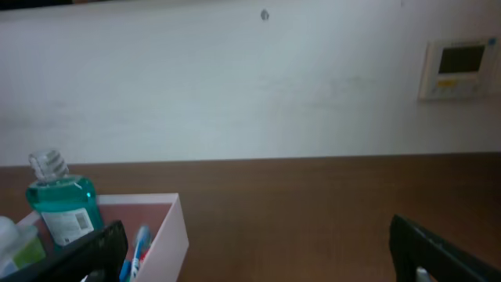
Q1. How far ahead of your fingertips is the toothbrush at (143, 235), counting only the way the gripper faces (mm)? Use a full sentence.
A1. To be level with the toothbrush at (143, 235), the gripper must still advance 194 mm.

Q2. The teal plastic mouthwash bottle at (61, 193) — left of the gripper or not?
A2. yes

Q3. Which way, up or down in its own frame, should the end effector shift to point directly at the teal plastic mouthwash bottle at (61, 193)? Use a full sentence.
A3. For pointing at the teal plastic mouthwash bottle at (61, 193), the required vertical shift in the gripper's own frame is down.

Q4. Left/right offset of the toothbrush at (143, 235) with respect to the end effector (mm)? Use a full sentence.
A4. Lining my fingers up with the toothbrush at (143, 235) takes a sideways move of 148 mm left.

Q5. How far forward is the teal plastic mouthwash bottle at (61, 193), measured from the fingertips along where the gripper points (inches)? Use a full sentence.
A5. Ignoring sideways offset, the teal plastic mouthwash bottle at (61, 193) is ahead of the fingertips along the approach axis by 7.4 in.

